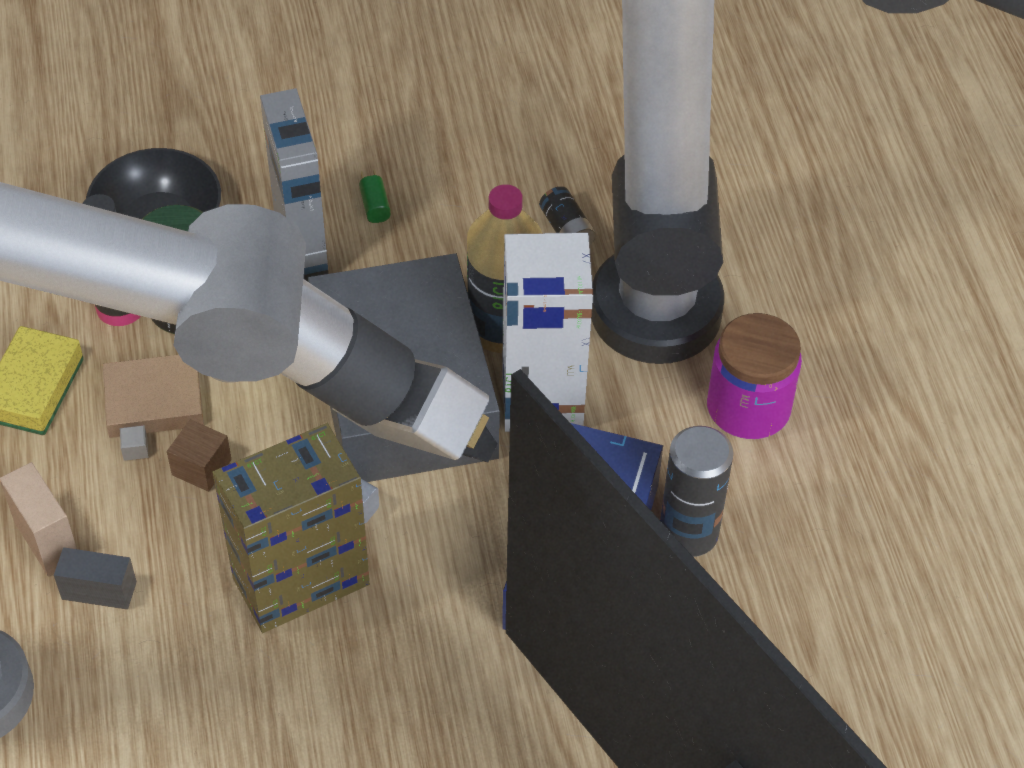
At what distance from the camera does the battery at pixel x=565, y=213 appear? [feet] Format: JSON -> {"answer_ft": 6.5}
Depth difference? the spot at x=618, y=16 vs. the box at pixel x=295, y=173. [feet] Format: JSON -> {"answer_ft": 1.2}
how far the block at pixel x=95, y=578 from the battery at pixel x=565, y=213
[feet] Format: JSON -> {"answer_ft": 1.9}
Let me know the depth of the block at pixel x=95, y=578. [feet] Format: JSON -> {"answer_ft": 5.6}
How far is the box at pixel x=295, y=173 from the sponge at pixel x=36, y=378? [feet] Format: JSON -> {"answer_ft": 1.0}
